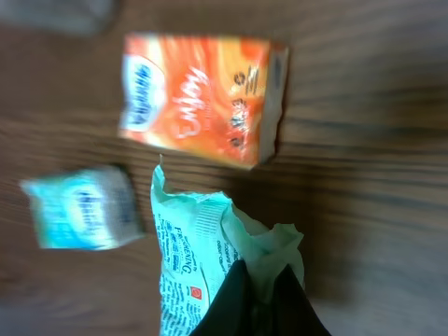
Operator: Can you tell me whether the orange packet @ (205,82) or the pale green packet @ (83,206) is closer to the camera?
A) the orange packet B) the pale green packet
Robot: A) the orange packet
Operator: Could you tell me whether the orange packet @ (205,82) would fit into a gap 0.02 meters wide?
A) Yes B) No
Robot: B) No
Operator: Measure longest side of the orange packet @ (205,82).
A) 0.125 meters B) 0.046 meters C) 0.076 meters
Robot: C) 0.076 meters
